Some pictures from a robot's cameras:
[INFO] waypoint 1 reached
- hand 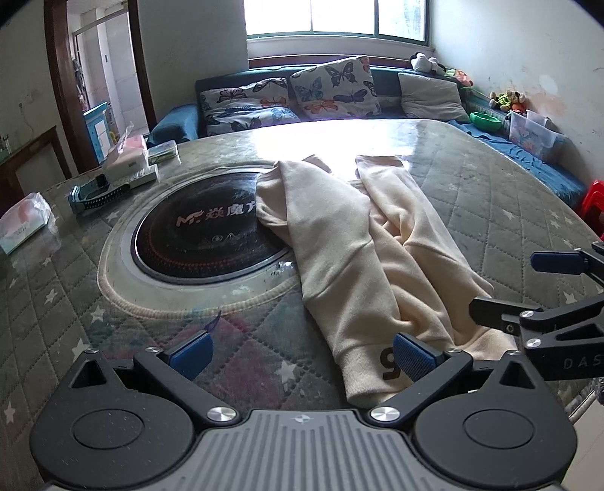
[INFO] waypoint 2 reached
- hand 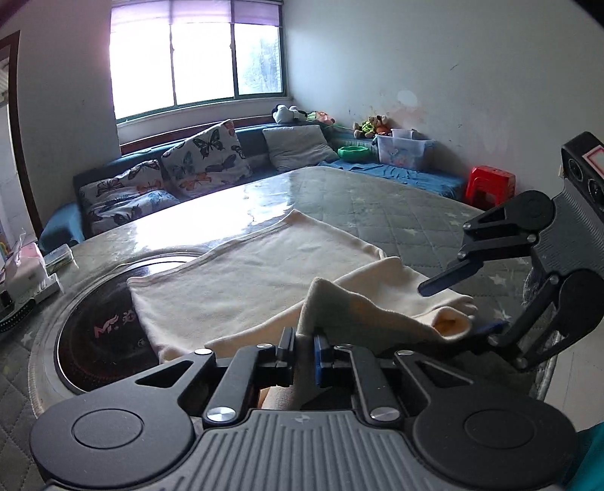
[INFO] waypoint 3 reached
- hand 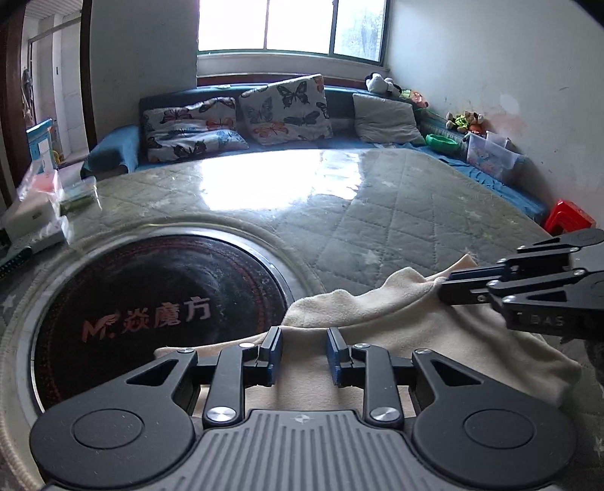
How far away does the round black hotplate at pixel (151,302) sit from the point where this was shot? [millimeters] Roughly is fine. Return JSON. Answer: {"value_mm": 205}
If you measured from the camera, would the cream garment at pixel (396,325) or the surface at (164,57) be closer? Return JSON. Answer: {"value": "cream garment at pixel (396,325)"}
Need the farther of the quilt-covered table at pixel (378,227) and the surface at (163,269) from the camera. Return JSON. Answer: {"value": "quilt-covered table at pixel (378,227)"}
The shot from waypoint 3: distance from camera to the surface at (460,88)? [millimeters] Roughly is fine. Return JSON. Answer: {"value_mm": 1812}
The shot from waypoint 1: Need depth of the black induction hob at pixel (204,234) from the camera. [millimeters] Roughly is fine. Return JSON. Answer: {"value_mm": 312}
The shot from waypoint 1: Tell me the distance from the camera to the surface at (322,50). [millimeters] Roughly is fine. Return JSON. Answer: {"value_mm": 2137}
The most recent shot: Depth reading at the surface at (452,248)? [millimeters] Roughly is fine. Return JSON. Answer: {"value_mm": 293}
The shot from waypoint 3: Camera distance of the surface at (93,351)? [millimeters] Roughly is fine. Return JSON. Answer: {"value_mm": 161}
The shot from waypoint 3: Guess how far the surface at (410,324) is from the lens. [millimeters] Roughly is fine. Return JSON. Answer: {"value_mm": 181}
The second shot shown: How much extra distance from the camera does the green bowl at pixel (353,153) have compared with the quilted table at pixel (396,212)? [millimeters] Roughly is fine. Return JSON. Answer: {"value_mm": 1719}
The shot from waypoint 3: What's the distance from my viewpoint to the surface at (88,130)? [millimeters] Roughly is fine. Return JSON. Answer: {"value_mm": 1370}
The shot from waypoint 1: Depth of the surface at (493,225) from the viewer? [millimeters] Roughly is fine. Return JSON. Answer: {"value_mm": 302}
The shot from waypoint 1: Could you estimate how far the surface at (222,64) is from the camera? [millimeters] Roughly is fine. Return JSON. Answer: {"value_mm": 1626}
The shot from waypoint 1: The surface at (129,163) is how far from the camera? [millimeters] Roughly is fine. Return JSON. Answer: {"value_mm": 422}
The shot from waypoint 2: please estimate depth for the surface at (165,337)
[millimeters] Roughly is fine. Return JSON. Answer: {"value_mm": 241}
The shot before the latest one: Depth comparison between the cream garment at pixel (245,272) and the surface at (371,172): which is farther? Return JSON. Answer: {"value": "surface at (371,172)"}
